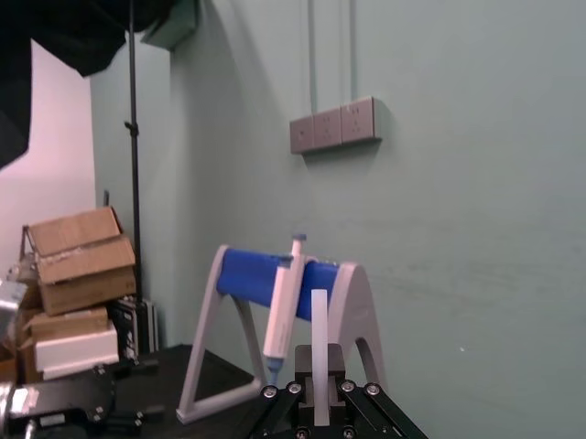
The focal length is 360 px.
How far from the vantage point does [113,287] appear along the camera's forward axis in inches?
68.00

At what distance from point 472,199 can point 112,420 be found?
2.114 feet

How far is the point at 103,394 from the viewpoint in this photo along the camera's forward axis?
0.41 metres

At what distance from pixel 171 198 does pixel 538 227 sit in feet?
4.51

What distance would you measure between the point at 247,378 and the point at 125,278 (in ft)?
4.22

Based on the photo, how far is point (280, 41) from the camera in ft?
3.34

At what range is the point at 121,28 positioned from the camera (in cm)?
107.2

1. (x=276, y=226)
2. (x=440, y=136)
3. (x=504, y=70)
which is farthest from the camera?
(x=276, y=226)

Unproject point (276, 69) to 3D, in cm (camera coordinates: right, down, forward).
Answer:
(-6.0, -45.2, 103.8)

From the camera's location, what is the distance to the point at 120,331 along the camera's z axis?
67.36 inches

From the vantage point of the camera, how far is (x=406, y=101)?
74.7cm

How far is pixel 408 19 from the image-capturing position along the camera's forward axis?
0.73m

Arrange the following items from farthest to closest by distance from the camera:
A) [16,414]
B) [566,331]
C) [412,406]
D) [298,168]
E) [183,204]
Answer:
1. [183,204]
2. [298,168]
3. [412,406]
4. [566,331]
5. [16,414]

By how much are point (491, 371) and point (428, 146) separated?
436 mm

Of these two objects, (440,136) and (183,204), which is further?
(183,204)

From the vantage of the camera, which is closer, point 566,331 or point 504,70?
point 566,331

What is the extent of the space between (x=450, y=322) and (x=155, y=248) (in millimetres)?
1423

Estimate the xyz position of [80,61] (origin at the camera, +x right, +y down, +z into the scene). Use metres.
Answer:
(-0.679, -0.514, 1.119)

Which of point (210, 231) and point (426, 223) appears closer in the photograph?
point (426, 223)

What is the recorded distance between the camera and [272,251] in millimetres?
1081

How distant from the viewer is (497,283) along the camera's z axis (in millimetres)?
633

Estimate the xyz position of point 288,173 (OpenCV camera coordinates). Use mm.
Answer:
(-22, -146, 1017)

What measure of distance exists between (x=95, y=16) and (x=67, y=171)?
158.7 cm
